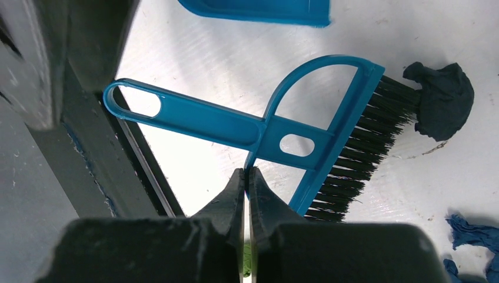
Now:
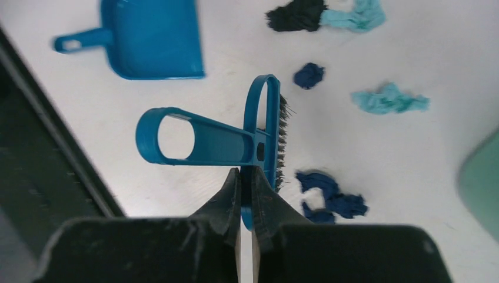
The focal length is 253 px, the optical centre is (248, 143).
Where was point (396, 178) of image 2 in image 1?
out of view
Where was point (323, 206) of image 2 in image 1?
[481, 272]
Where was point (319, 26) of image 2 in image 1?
out of view
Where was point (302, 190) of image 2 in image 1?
[455, 243]
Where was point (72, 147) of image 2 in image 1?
[120, 104]
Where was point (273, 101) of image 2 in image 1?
moved
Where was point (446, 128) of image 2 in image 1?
out of view
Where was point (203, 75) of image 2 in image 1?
[328, 20]
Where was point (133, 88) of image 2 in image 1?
[206, 29]
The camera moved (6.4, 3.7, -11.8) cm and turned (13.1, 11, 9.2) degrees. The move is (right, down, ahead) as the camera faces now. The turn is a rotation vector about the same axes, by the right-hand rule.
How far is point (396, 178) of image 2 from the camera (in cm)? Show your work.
Match in image 1: out of view, so can't triangulate
Estimated depth ≈ 29.9 cm
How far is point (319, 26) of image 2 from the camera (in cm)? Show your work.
Match in image 1: out of view, so can't triangulate
Estimated depth ≈ 28.4 cm
